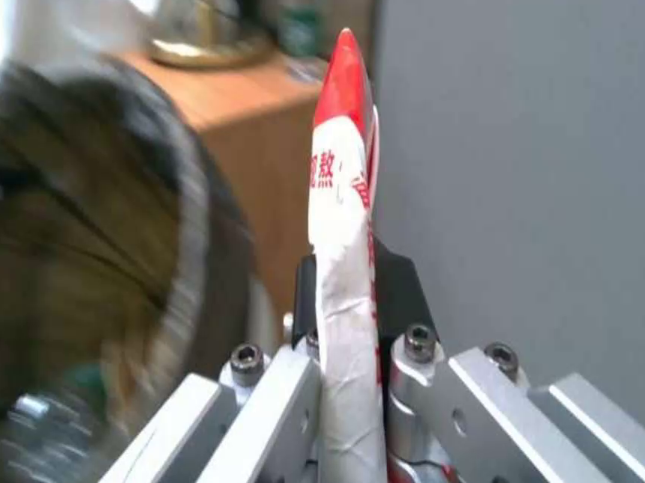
### Do you think the spot at pixel <595, 137> or the spot at pixel <271, 90> is closer to the camera?
a. the spot at pixel <595, 137>
b. the spot at pixel <271, 90>
a. the spot at pixel <595, 137>

### So how far away from us is the spot at pixel <580, 160> in this picture?
a. 1448 millimetres
b. 2868 millimetres
c. 369 millimetres
d. 731 millimetres
c. 369 millimetres

### Estimate depth: the spot at pixel <181, 33>.
a. 690 millimetres
b. 2044 millimetres
c. 1188 millimetres
a. 690 millimetres

### Distance of the spot at pixel <271, 90> relative to the spot at pixel <595, 137>?
a. 730 millimetres
b. 108 millimetres
c. 386 millimetres
d. 204 millimetres
c. 386 millimetres

